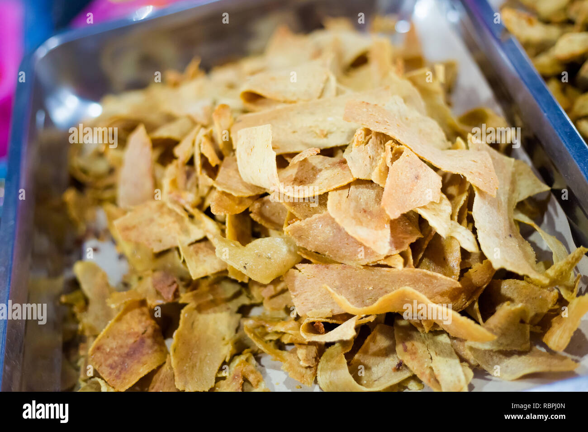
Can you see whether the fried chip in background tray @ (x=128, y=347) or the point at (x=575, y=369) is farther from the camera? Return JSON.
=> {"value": "fried chip in background tray @ (x=128, y=347)"}
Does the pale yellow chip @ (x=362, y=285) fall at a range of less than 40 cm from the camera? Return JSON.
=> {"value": true}
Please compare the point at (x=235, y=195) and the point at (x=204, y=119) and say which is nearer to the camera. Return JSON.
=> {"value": "point at (x=235, y=195)"}
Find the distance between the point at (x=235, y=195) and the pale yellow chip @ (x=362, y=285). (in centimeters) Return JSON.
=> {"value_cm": 7.9}
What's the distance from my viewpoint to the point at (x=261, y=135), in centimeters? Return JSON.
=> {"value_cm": 29.6}
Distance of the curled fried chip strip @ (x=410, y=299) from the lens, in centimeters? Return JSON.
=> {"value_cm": 26.5}
